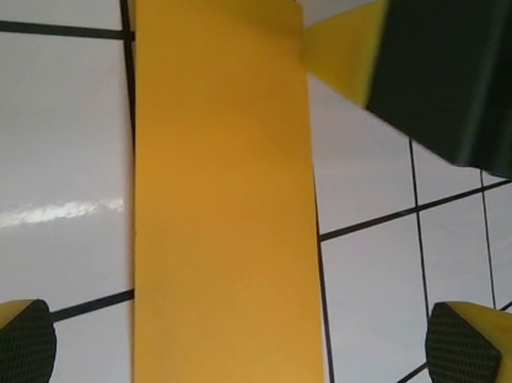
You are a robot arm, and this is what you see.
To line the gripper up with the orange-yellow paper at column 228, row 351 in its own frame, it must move 102 mm down.
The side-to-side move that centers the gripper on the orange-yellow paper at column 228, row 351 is 4 mm left.
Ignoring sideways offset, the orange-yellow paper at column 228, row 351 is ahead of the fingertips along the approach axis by 81 mm.
